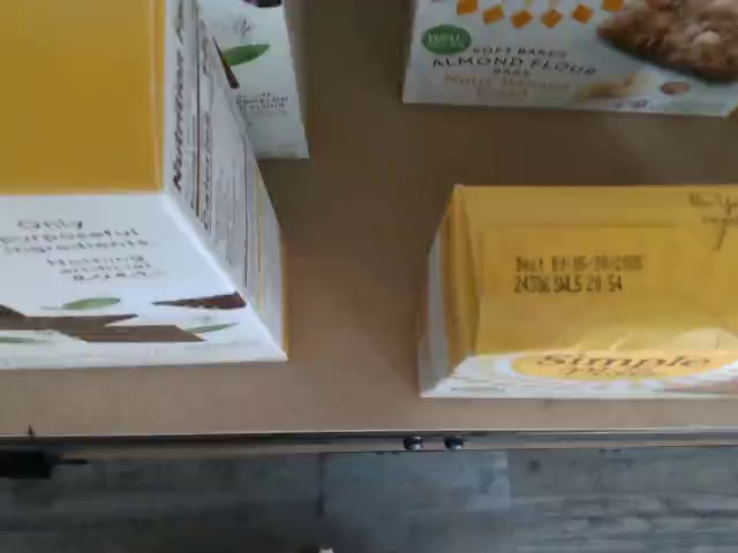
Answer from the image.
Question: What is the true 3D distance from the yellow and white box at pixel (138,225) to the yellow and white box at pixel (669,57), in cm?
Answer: About 23.2 centimetres apart.

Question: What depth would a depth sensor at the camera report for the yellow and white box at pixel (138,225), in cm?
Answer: Looks like 12.0 centimetres.

